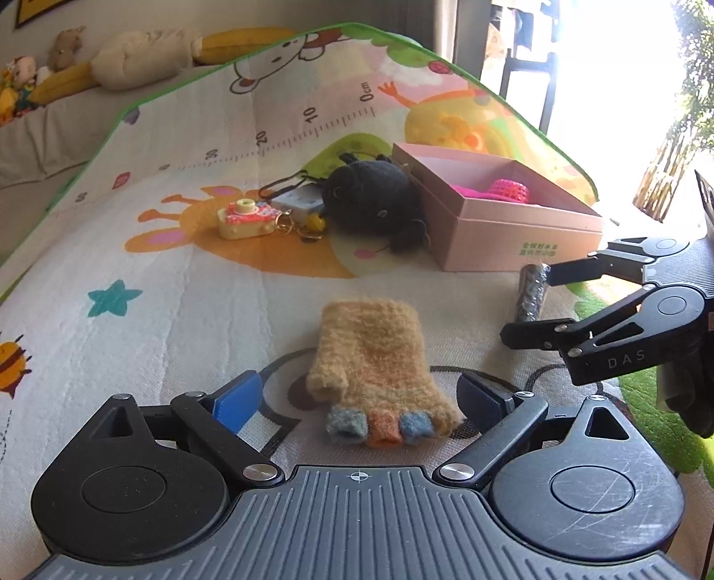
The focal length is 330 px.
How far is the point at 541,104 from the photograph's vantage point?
2.255 m

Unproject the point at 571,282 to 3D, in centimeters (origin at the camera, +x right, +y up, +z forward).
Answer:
(17.2, 1.0, 23.0)

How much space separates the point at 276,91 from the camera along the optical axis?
547mm

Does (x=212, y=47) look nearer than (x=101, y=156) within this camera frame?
No

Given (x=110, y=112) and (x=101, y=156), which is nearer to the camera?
(x=101, y=156)

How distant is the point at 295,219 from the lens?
0.322 meters

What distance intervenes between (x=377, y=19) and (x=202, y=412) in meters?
1.410

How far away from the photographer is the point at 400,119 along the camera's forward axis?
1.637ft

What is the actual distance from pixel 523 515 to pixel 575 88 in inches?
120.12

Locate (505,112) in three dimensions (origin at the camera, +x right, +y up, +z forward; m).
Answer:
(0.268, 0.328, 0.495)

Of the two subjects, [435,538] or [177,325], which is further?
[177,325]

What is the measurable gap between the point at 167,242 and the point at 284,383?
191mm

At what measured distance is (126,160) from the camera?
0.545 metres

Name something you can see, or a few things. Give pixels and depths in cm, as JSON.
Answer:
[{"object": "cartoon play mat", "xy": [179, 277], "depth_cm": 23.5}, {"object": "fuzzy tan knitted glove", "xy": [379, 362], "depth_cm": 17.0}]

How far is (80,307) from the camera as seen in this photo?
18.3 cm

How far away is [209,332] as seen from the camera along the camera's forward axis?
0.195 metres

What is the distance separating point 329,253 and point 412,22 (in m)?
0.923

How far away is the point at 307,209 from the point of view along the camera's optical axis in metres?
0.317
